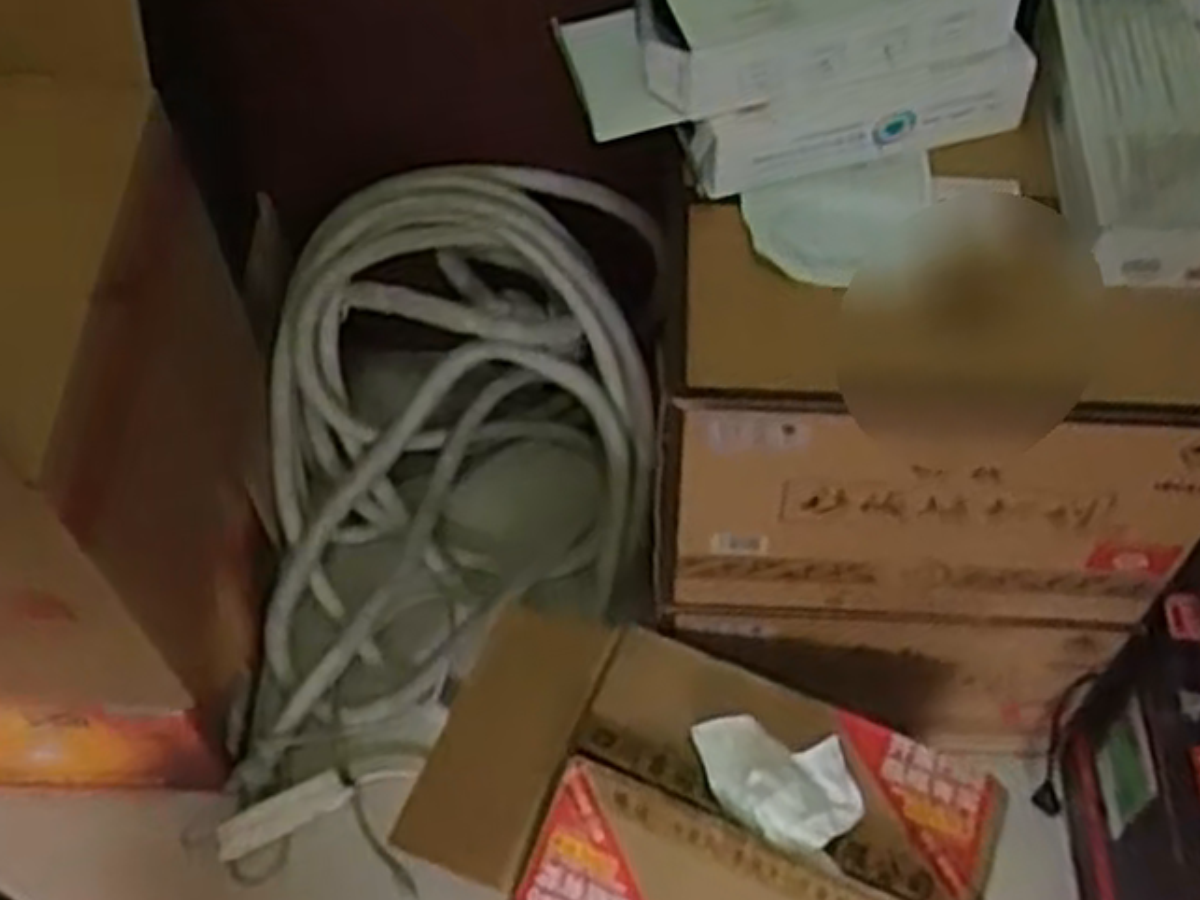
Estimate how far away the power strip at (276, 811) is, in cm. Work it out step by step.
Endpoints: (217, 855), (349, 786)
True size ≈ 13.8 cm
Apparent size = √((349 − 217)² + (855 − 786)²) = 149 px
Focal length ≈ 1390 px
Distance = focal length × true size / apparent size = 1390 × 13.8 / 149 = 128.7 cm
